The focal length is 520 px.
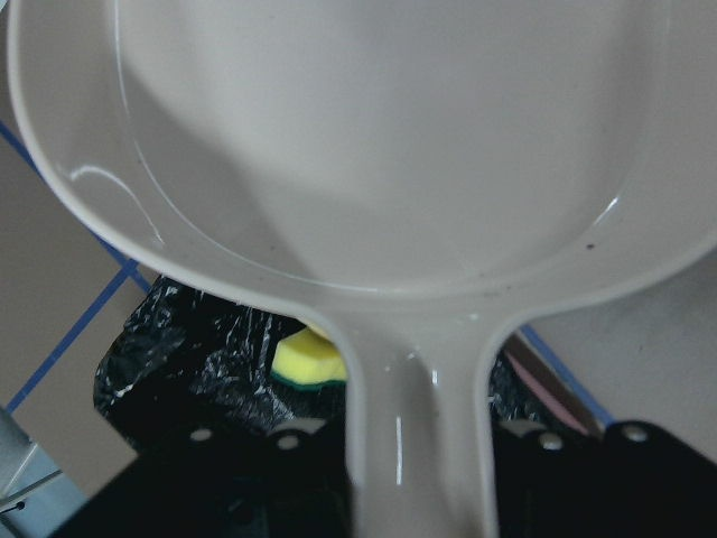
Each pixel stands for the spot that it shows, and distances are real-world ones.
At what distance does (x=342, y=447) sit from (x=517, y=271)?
11.2 cm

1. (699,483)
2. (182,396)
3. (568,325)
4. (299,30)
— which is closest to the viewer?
(699,483)

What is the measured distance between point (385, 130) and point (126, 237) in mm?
113

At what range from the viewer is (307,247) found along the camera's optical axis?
204 mm

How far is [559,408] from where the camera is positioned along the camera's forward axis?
0.410 metres

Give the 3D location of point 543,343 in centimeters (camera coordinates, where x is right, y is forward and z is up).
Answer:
(14.1, 40.5, -5.9)

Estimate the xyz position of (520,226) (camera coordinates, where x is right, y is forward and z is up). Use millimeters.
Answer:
(63, 207, 16)

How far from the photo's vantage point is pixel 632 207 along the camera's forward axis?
0.188 meters

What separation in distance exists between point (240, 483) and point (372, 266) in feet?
0.384

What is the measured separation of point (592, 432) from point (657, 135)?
285mm

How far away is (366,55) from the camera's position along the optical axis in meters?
0.217

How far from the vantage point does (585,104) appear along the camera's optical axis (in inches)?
8.35

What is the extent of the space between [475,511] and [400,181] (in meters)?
0.142

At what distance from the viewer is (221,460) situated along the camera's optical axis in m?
0.099

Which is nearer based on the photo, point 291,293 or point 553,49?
point 291,293

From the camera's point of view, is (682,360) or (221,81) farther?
(682,360)

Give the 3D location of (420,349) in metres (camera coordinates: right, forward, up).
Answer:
(0.014, 0.131, -0.021)

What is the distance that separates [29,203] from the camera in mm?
498

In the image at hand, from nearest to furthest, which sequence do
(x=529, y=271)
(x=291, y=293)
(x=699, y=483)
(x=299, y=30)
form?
(x=699, y=483) < (x=291, y=293) < (x=529, y=271) < (x=299, y=30)

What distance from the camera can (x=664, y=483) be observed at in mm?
89

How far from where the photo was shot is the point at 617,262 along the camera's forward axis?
16.7cm

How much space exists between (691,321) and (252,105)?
0.347 metres

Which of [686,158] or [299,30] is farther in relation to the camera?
[299,30]
